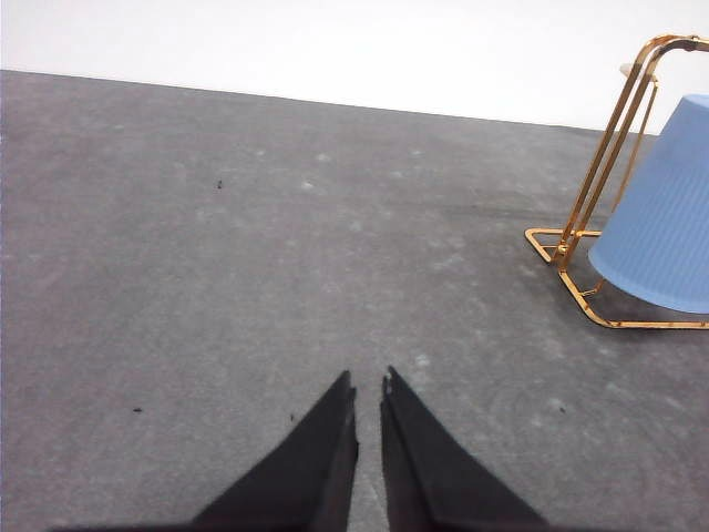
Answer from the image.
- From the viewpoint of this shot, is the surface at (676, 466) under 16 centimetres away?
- No
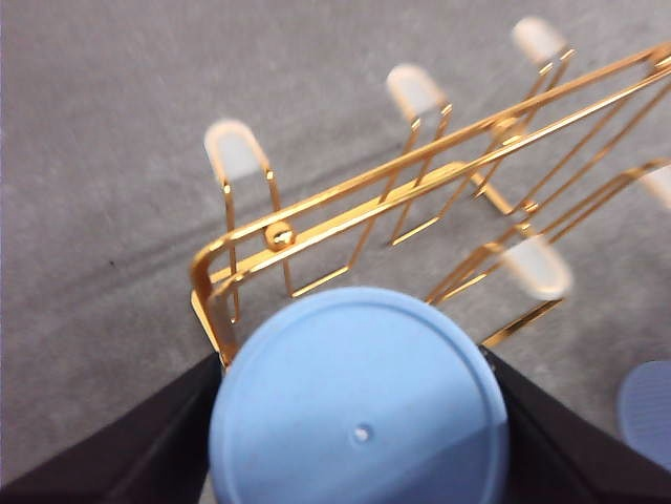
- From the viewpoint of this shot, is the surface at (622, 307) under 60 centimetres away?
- Yes
